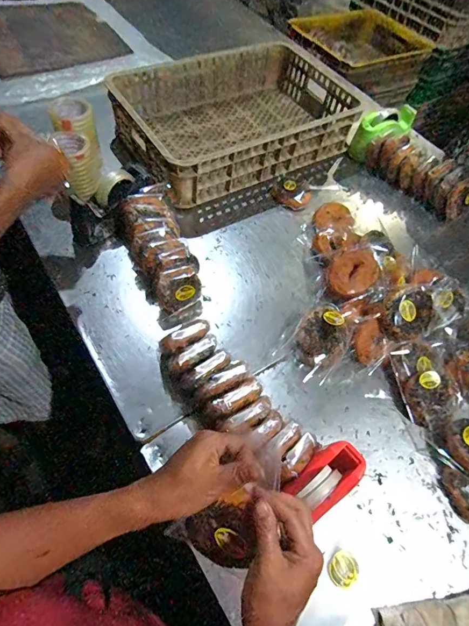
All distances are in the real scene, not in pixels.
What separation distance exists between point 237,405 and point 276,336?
0.696 ft

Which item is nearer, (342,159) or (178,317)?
(178,317)

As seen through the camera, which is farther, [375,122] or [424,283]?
[375,122]

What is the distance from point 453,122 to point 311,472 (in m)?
1.30

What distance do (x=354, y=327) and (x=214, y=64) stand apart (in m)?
0.92

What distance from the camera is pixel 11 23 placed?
1.42 m

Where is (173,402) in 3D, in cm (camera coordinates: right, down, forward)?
(-11.2, 16.5, 69.8)

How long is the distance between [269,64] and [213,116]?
294mm

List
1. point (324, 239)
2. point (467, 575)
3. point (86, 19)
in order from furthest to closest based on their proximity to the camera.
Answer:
point (86, 19) > point (324, 239) > point (467, 575)

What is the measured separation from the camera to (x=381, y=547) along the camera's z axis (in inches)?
23.60

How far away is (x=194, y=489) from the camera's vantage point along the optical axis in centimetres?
37.4

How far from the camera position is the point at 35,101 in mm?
1163

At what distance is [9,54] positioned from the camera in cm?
142.4

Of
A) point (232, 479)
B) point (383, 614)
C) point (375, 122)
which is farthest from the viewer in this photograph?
point (375, 122)

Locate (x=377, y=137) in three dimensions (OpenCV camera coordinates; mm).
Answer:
(406, -500, 1082)

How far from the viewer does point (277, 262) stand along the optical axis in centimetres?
91.0

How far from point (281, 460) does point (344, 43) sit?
1939 mm

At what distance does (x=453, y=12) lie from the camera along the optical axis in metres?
1.73

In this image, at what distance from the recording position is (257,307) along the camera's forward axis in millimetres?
823

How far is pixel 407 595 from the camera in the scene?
566mm

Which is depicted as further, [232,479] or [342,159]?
[342,159]

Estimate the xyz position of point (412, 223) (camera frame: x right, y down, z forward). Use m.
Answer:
(0.509, -0.256, 1.084)

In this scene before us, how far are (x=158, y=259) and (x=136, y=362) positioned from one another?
0.21 metres
